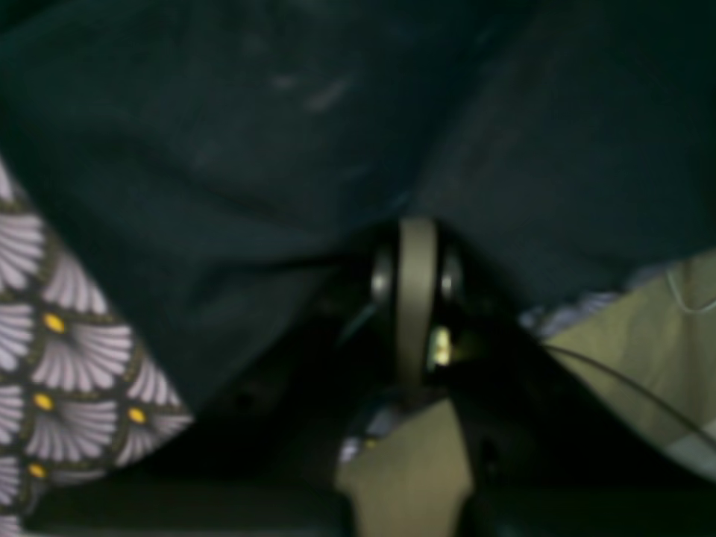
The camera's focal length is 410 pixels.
shallower of the surface at (137, 130) and the surface at (108, 356): The surface at (137, 130)
the surface at (409, 307) camera range: 10.1 cm
lens-to-surface at (119, 162) distance: 11.1 cm
